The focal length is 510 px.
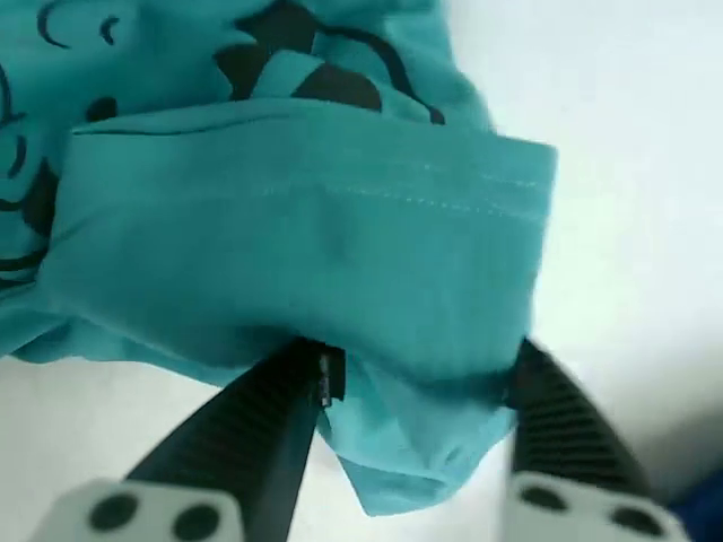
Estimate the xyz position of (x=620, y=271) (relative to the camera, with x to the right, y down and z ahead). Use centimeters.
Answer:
(8.6, 0.0, 17.8)

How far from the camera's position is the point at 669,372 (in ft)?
0.63

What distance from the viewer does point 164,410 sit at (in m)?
0.18

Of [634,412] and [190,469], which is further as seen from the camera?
[634,412]

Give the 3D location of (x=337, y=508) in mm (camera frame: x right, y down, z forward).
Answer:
(-14, 93, 200)

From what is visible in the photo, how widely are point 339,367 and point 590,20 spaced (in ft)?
0.42

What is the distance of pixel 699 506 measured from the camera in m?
0.19

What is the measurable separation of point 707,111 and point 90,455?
244 mm

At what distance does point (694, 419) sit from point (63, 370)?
0.23 meters

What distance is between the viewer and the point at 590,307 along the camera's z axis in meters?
0.18

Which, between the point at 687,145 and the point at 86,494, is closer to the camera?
the point at 86,494

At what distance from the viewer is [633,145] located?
16.6 cm

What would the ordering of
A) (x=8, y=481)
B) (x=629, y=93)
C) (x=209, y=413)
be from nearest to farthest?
(x=209, y=413)
(x=629, y=93)
(x=8, y=481)

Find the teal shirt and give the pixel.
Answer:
(306, 237)

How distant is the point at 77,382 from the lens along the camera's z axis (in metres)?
0.18

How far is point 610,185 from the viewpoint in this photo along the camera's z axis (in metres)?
0.17

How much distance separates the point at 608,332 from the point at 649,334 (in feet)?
0.05

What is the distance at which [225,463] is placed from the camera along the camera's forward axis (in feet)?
0.28
